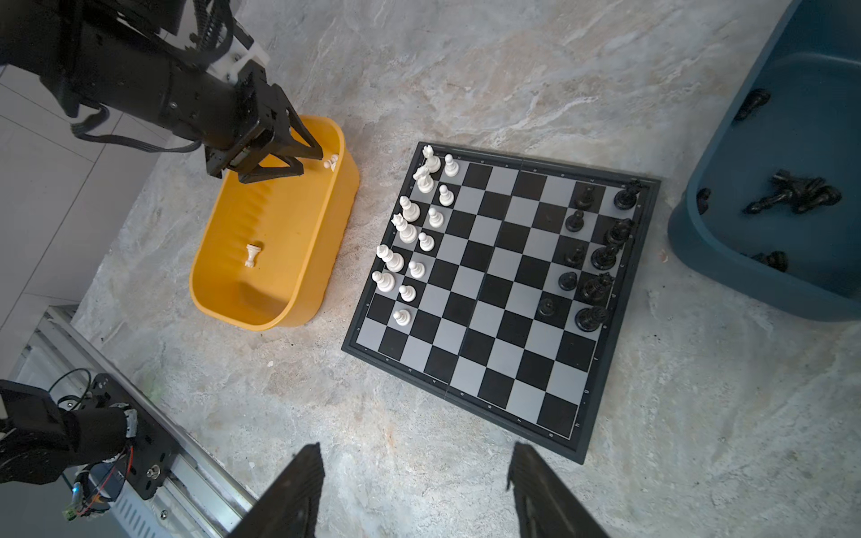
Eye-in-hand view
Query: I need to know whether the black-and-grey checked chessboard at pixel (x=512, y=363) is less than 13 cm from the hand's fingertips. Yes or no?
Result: No.
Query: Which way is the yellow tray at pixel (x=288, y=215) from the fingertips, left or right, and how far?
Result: Left by 17.4 cm.
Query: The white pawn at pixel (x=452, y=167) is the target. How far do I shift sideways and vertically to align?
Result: Right by 4.6 cm / up by 5.0 cm.
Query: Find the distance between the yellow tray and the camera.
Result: 42.7 cm.
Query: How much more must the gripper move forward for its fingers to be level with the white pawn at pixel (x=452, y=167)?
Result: 29.7 cm.
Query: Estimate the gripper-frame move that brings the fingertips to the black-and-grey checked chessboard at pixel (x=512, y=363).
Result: Right by 9.5 cm / down by 9.8 cm / forward by 16.2 cm.
